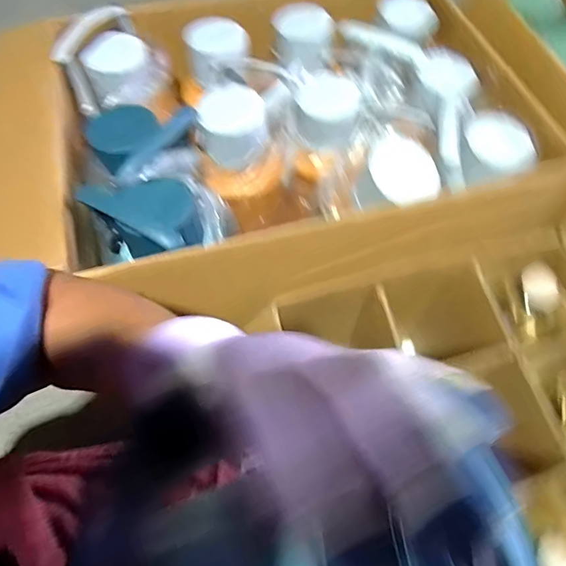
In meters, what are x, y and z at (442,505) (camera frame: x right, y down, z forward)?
(0.040, 0.055, 0.110)

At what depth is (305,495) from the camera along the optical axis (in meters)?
0.112

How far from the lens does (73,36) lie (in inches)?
27.20

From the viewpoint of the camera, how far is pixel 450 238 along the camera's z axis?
60.6cm

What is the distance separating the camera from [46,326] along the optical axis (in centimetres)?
29.5

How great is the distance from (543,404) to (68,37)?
0.879 m

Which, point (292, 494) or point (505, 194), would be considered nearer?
point (292, 494)

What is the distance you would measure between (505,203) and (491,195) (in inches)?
1.00

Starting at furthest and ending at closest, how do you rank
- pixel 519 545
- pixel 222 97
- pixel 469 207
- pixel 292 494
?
1. pixel 222 97
2. pixel 469 207
3. pixel 519 545
4. pixel 292 494

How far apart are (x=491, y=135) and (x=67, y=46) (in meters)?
0.656

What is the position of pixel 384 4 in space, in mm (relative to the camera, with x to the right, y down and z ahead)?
(189, -517, 782)

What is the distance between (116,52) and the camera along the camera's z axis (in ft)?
2.412

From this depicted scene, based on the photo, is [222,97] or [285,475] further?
[222,97]

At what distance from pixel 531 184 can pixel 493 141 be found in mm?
83

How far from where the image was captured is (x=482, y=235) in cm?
60.6

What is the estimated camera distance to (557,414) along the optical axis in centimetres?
57.4

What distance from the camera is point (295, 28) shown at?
2.498 feet

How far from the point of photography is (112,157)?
626 millimetres

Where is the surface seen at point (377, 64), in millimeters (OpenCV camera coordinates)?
(166, -384, 748)

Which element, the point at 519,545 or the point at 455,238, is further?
the point at 455,238

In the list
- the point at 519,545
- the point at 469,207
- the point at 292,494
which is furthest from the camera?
the point at 469,207

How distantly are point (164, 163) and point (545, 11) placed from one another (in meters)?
0.786

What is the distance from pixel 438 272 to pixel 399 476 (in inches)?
22.31
